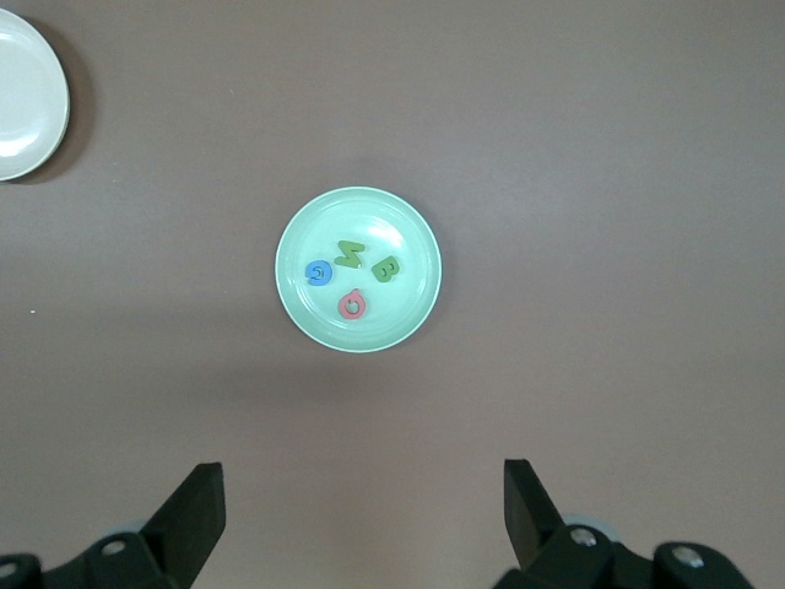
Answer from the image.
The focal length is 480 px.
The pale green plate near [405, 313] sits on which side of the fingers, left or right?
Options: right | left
right
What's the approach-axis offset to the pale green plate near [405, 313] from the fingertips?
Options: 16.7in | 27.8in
16.7in
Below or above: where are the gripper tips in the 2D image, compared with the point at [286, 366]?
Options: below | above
below
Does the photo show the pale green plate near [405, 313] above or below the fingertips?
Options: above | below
above
